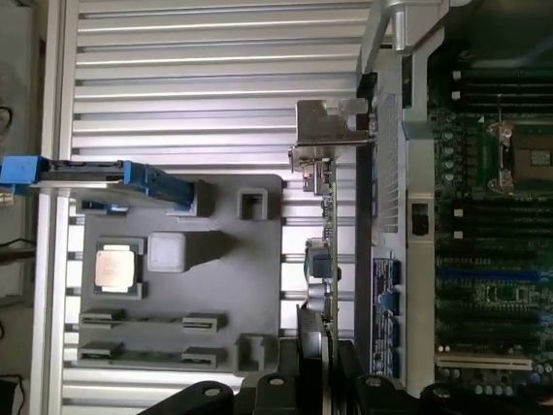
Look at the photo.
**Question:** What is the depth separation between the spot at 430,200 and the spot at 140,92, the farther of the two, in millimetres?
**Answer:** 208 millimetres.

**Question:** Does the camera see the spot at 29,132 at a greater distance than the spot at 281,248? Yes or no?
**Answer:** Yes.

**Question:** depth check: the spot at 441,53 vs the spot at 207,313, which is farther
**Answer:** The spot at 207,313.

